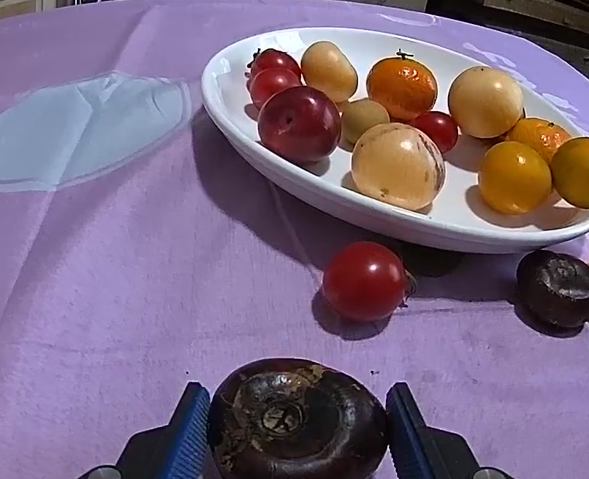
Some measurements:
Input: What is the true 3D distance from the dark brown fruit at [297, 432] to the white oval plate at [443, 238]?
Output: 0.100m
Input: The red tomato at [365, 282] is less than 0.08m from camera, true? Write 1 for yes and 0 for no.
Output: 0
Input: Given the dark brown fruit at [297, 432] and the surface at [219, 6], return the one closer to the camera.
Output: The dark brown fruit at [297, 432]
